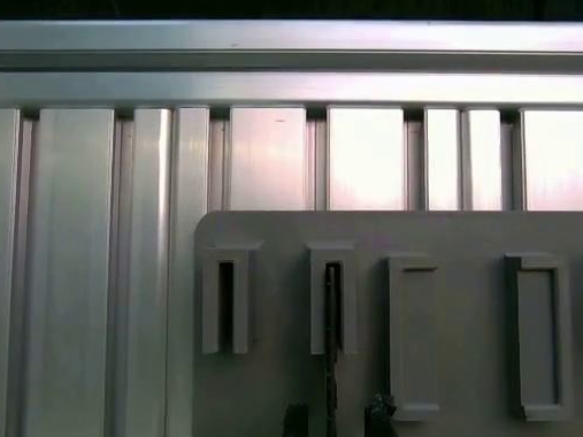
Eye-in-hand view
The scene depth at the surface at (524, 9) is 1.00 meters.
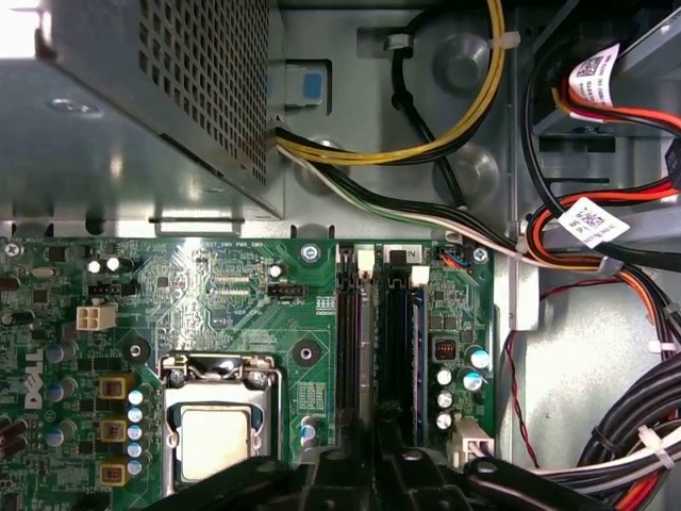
The scene depth at the surface at (66, 265) is 0.19 meters.
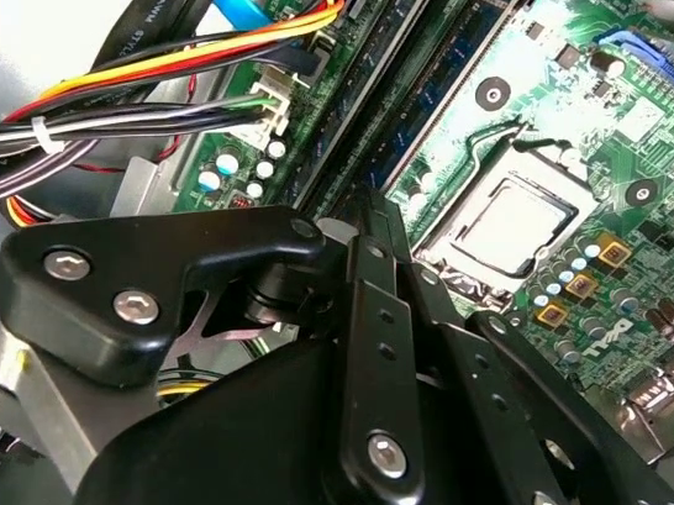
The scene depth at the surface at (306, 42) is 0.14 meters.
